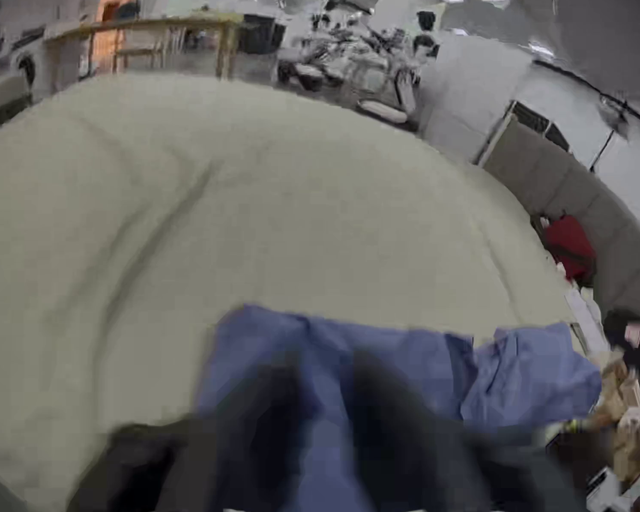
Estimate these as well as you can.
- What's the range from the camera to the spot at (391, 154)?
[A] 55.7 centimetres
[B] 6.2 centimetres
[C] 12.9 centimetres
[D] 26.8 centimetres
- A
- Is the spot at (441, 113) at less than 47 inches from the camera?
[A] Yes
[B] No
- B
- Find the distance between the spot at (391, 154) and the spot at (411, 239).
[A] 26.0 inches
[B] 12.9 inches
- B
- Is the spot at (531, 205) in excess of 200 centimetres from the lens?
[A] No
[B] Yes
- A
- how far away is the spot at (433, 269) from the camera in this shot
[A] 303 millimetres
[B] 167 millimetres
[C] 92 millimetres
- A
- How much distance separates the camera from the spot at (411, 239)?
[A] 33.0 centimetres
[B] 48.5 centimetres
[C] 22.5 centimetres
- A
